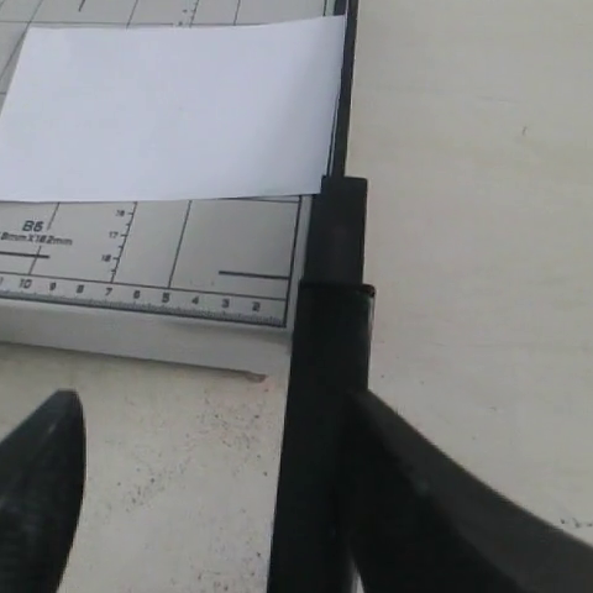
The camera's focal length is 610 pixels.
The grey cutter board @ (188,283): how far in front of the fingers, along the direction the hand points? Roughly is fine. Say it as you would aloud.
Eighty-four millimetres.

Work out how much the end effector should move sideways and vertically to point at the paper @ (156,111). Roughly is fine. Say it as you would aloud.
Twenty-two millimetres left, then forty-six millimetres up.

Going 200 millimetres along the direction the fingers point: short of the paper still?
No.

